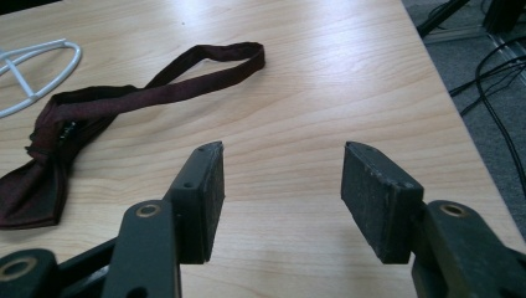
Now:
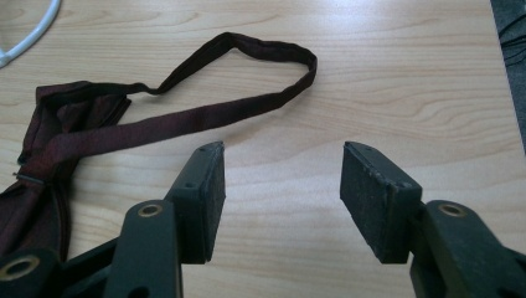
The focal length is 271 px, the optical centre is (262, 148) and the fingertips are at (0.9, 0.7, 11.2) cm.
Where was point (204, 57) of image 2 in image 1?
[181, 65]
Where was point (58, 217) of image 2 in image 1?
[56, 187]
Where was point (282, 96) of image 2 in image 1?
[237, 73]
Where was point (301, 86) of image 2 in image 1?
[253, 66]
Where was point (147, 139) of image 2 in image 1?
[128, 107]
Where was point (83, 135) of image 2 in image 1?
[79, 105]
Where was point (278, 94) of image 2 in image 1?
[233, 70]
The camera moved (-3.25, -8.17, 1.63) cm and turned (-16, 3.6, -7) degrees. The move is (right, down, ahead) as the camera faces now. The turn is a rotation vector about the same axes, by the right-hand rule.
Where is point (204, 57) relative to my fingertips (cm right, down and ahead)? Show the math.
Match in image 1: (181, 65)
Lens distortion: small
Corrected for the turn = (181, 65) rotated by (16, -3.6, 7) degrees = (166, -44)
Disparity in y = -44 − 57 = -101 px
Pixels from centre = -44 − 148 = -192 px
Depth = (focal length × move down − pixels from centre × move ahead) ÷ disparity = (271 × (-8.17) − (-192) × 1.63) ÷ (-101) = (-2214.07 − (-312.96)) ÷ (-101) = -1901.11 ÷ (-101) = 18.8 cm
Right of the camera = (x − centre x) × depth ÷ focal length = (204 − 262) × 18.8 ÷ 271 = -4.0 cm
Down from the camera = (y − centre y) × depth ÷ focal length = (57 − 148) × 18.8 ÷ 271 = -6.3 cm
From the fingertips = (right, down, depth) − fingertips = (-4.0, -6.3, 18.8) − (0.9, 0.7, 11.2) = (-4.9, -7.0, 7.6) cm
If I closed now, would that point be between the fingertips? no
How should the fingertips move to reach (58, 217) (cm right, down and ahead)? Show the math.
Match in image 1: (56, 187)
Lens distortion: small
Corrected for the turn = (56, 187) rotated by (16, -3.6, 7) degrees = (26, 83)
Disparity in y = 83 − 217 = -134 px
Pixels from centre = 83 − 148 = -65 px
Depth = (focal length × move down − pixels from centre × move ahead) ÷ disparity = (271 × (-8.17) − (-65) × 1.63) ÷ (-134) = (-2214.07 − (-105.95)) ÷ (-134) = -2108.12 ÷ (-134) = 15.7 cm
Right of the camera = (x − centre x) × depth ÷ focal length = (58 − 262) × 15.7 ÷ 271 = -11.8 cm
Down from the camera = (y − centre y) × depth ÷ focal length = (217 − 148) × 15.7 ÷ 271 = 4.0 cm
From the fingertips = (right, down, depth) − fingertips = (-11.8, 4.0, 15.7) − (0.9, 0.7, 11.2) = (-12.7, 3.3, 4.5) cm
If I closed now, would that point be between the fingertips? no
